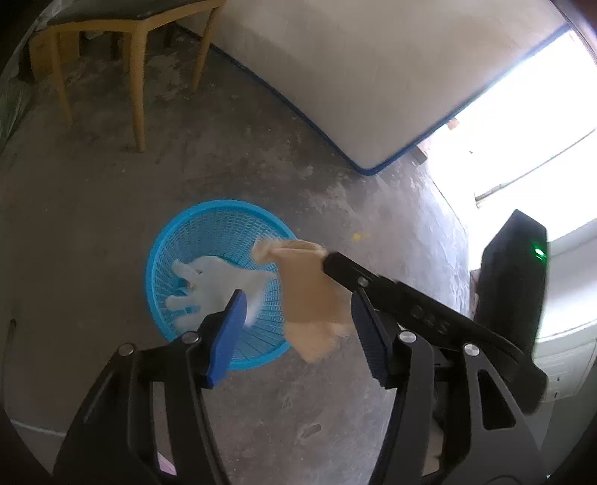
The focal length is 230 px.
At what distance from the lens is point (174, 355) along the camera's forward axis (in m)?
0.06

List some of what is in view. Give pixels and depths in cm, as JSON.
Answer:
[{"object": "blue basket", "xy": [209, 220], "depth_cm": 36.0}]

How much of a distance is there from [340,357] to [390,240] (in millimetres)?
483

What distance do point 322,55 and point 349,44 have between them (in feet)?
0.36

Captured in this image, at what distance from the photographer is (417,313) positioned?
0.09 meters

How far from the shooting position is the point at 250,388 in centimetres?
44.7

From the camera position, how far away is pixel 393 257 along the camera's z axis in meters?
0.82

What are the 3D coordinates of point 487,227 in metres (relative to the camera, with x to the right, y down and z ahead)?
(1.560, -0.090, 1.444)

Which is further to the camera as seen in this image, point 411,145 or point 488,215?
point 488,215

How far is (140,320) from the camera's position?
0.39 m

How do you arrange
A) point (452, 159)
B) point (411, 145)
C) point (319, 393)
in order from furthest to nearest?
point (452, 159)
point (411, 145)
point (319, 393)

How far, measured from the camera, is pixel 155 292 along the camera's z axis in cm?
26.2

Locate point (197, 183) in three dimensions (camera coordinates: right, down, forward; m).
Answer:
(-0.270, -0.142, 0.550)

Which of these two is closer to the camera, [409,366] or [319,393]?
[409,366]

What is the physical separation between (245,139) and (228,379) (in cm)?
67.7

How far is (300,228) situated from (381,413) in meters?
0.69

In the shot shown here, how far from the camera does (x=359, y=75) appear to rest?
61.7cm

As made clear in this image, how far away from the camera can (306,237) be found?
2.156 feet
